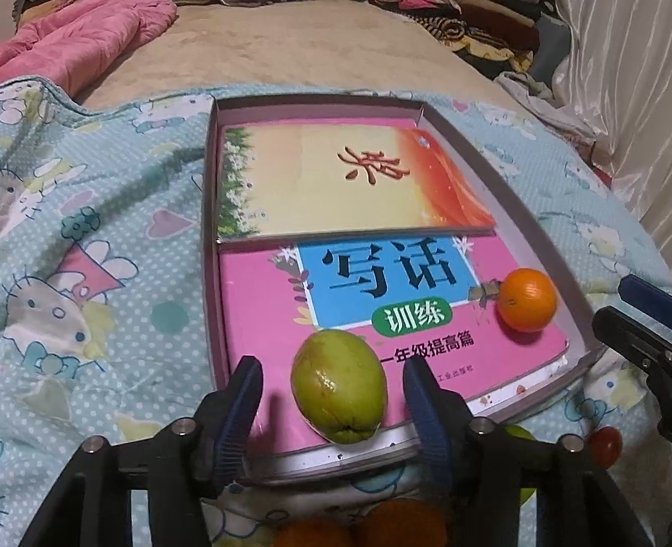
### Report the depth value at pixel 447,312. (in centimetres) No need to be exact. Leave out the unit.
19

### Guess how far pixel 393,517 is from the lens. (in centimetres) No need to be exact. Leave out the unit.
10

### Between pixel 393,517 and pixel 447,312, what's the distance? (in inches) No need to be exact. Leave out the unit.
5

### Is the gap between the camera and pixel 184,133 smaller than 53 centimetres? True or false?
True.

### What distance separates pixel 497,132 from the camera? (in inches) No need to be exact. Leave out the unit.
15

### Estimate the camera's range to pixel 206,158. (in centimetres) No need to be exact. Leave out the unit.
20

